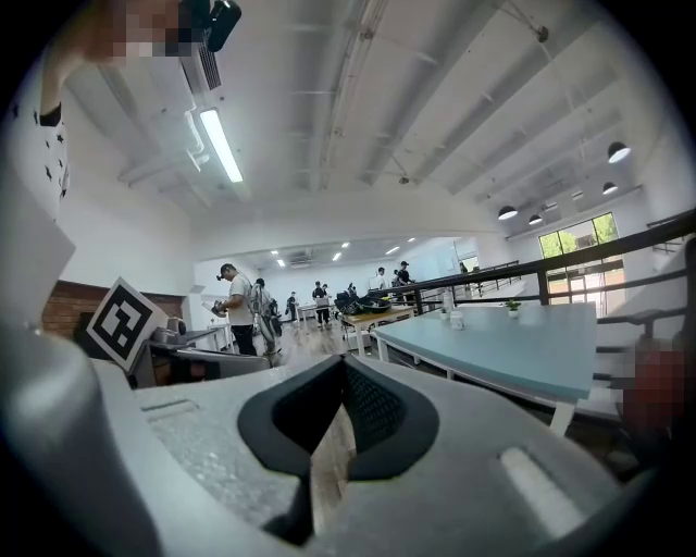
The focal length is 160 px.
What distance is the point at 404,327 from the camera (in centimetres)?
109.3

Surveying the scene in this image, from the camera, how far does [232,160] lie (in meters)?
1.614

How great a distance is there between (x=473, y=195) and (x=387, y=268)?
4.099 meters

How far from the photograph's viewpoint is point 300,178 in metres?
3.161

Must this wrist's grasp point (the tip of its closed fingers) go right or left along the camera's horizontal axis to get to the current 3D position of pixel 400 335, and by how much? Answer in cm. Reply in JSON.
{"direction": "right", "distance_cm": 34.3}

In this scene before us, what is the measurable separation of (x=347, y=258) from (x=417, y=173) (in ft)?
11.830

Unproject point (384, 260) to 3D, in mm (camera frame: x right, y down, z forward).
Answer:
(1445, -603, 6007)

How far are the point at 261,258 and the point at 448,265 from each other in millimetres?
6585

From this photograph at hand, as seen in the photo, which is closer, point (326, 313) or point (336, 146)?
point (336, 146)

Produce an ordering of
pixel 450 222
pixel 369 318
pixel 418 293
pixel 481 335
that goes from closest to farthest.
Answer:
pixel 481 335
pixel 369 318
pixel 418 293
pixel 450 222

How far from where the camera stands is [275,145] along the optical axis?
219.3 centimetres

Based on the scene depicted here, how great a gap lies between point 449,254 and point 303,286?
535.6 centimetres

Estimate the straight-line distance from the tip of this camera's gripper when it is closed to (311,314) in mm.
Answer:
6343

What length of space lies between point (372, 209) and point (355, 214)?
0.500 metres

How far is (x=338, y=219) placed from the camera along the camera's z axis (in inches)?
140.89

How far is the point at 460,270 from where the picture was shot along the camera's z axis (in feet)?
16.399

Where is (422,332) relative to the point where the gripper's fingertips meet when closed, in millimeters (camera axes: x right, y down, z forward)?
(468, 280, 802)

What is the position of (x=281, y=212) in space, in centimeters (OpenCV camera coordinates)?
(-138.2, -138.0, 329.1)

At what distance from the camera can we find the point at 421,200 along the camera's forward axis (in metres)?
4.275

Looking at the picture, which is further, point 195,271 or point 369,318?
point 195,271

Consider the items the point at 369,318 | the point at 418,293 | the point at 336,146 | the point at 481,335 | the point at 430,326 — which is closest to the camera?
the point at 481,335

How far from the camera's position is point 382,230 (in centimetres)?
379.9

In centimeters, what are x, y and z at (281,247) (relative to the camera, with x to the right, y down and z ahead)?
(-130.3, -59.4, 319.5)

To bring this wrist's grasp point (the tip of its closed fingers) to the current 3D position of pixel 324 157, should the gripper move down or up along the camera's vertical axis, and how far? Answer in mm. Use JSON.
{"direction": "up", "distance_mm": 2198}

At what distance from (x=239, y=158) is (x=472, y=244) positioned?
692.6 cm

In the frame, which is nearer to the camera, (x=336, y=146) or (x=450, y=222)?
(x=336, y=146)

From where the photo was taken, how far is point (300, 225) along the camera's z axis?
334.7cm
